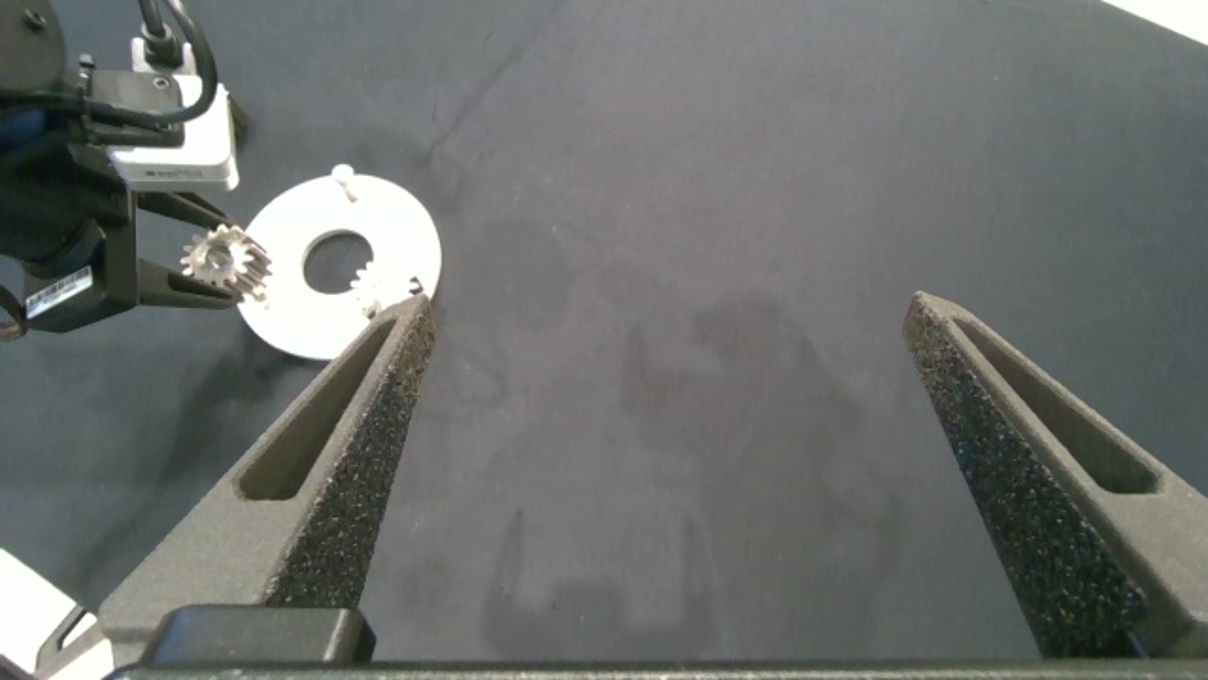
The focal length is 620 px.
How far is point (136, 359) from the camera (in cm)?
39.8
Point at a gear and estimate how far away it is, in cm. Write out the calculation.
Position in the image: (223, 261)
Edges: (193, 243), (266, 273)
Span in the image = sqrt((266 - 193)**2 + (273 - 243)**2) = 79 px
Actual span ~ 4.6 cm
Distance from the camera = focal length * actual span / span in the image = 620 * 4.6 / 79 = 36.1 cm
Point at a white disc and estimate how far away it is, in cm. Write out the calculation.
Position in the image: (308, 322)
Edges: (244, 316), (420, 204)
Span in the image = sqrt((420 - 244)**2 + (316 - 204)**2) = 209 px
Actual span ~ 13.6 cm
Distance from the camera = focal length * actual span / span in the image = 620 * 13.6 / 209 = 40.3 cm
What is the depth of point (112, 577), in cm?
35.6
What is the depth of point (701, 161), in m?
0.462
